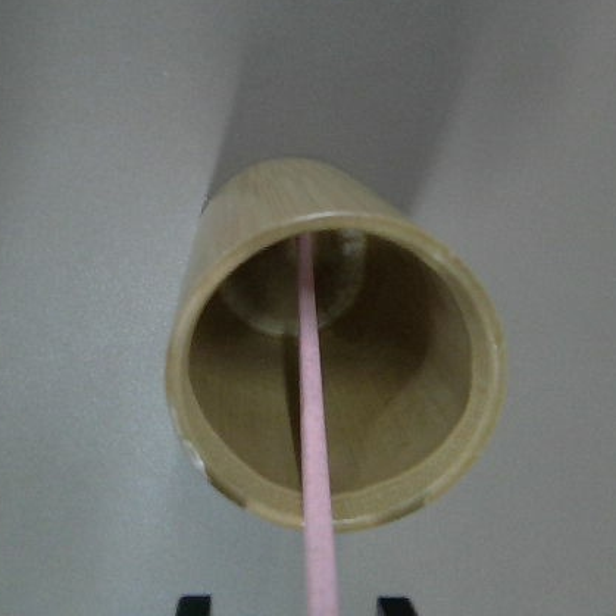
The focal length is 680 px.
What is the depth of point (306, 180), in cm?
20.5
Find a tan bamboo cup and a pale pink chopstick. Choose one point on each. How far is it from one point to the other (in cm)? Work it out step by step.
Tan bamboo cup: at (410, 330), depth: about 21.7 cm
Pale pink chopstick: at (316, 487), depth: about 15.8 cm
Gap in the image plane: about 4.8 cm
Depth gap = 21.7 - 15.8 = 5.9 cm
Straight-line distance = sqrt(gap in the image plane^2 + depth gap^2) = sqrt(4.8^2 + 5.9^2) = 7.6 cm
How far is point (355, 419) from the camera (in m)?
0.207
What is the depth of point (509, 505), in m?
0.315
